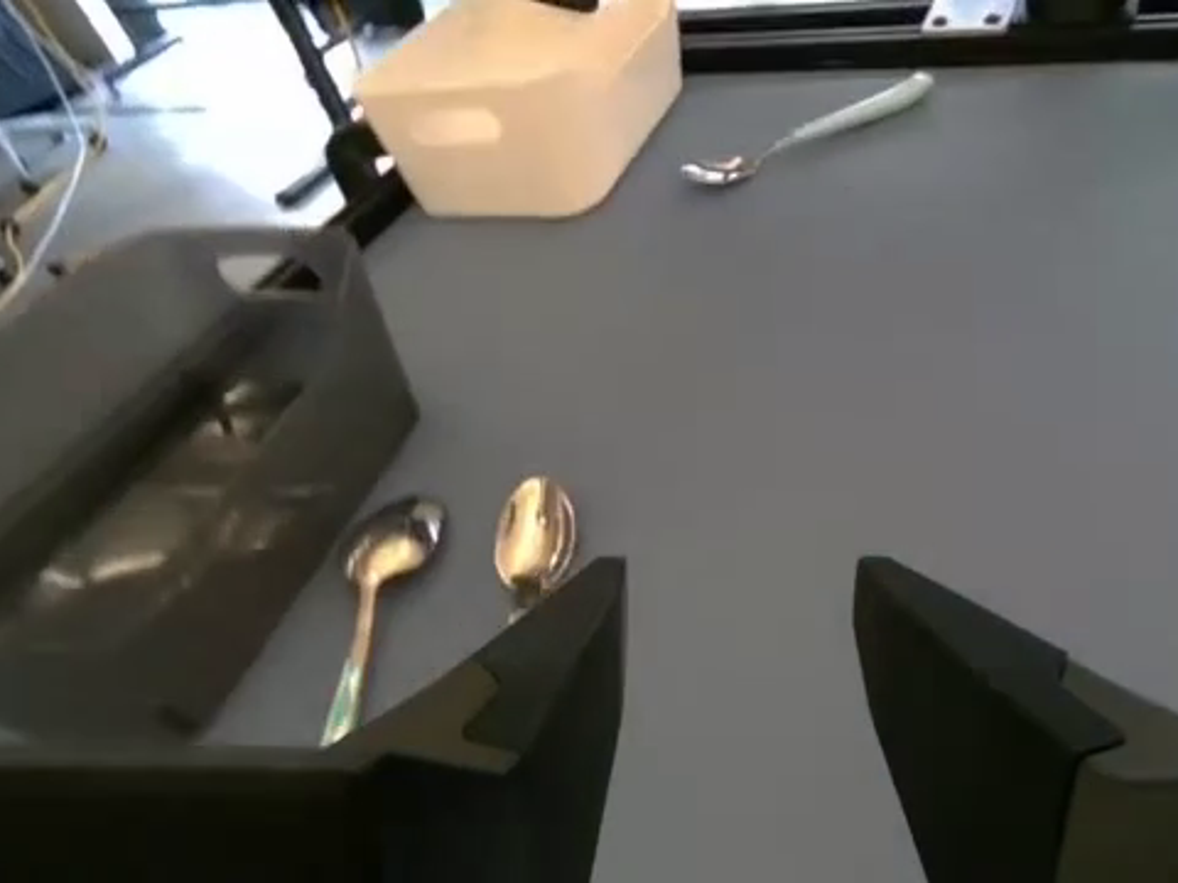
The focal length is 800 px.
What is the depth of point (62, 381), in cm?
32.4
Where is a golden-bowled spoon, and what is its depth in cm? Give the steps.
Location: (533, 531)
Edges: (496, 549), (575, 549)
Span in the image = 575 - 496 = 79 px
Physical span ≈ 2.6 cm
Depth = focal length · physical span / span in the image = 800 · 2.6 / 79 = 26.3 cm
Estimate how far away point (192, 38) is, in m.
3.900
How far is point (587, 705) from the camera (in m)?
0.078
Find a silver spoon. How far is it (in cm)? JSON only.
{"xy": [393, 540], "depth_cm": 28.6}
